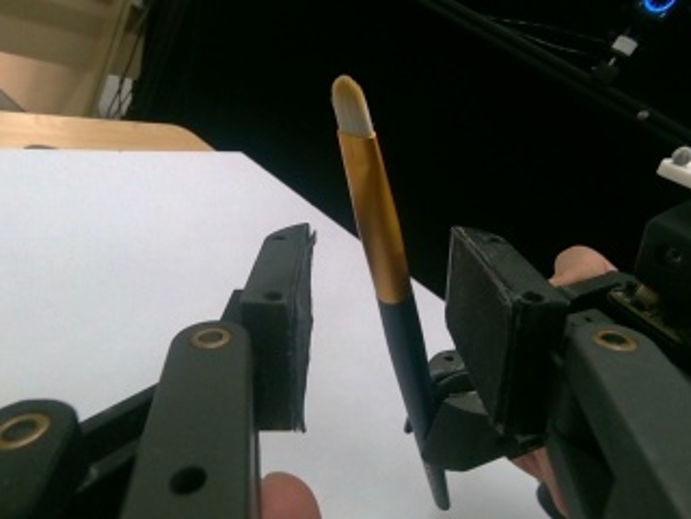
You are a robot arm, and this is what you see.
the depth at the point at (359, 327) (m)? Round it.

Its depth is about 0.41 meters.

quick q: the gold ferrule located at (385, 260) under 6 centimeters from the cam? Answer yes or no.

no

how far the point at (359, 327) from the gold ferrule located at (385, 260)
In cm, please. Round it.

Looks like 32 centimeters.

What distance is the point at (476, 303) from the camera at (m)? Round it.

The depth is 0.09 meters.

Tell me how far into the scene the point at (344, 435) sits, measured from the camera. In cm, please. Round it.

29 centimeters or so.

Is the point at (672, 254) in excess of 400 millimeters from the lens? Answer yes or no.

no

